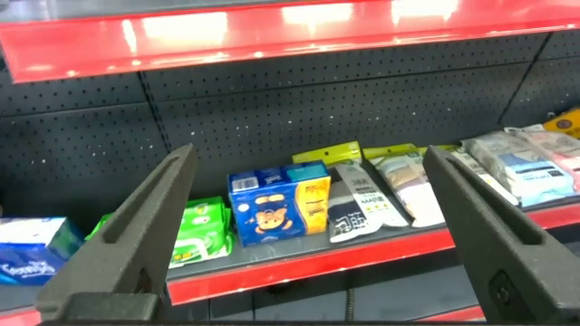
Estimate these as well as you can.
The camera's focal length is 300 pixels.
Camera-to-blue box range? Measure in centimetres. Return JSON. -> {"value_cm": 48.2}
In this image, is the blue box narrower than 20 centimetres? Return JSON. -> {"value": true}
